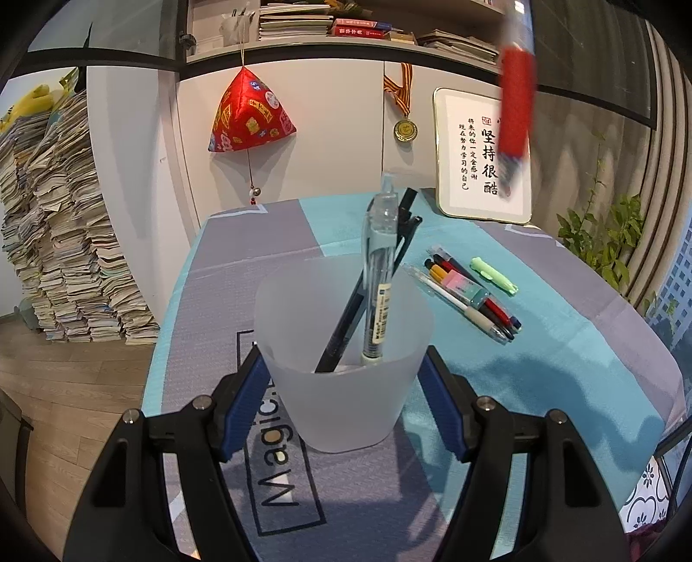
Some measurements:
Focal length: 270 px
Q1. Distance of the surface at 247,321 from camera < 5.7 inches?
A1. Nope

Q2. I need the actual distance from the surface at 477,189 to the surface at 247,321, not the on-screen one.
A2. Around 15.7 inches

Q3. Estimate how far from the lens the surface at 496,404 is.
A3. Around 2.8 inches

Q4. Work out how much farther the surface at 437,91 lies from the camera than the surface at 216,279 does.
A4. Around 3.3 inches

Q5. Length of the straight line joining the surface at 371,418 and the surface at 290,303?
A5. Around 2.5 inches

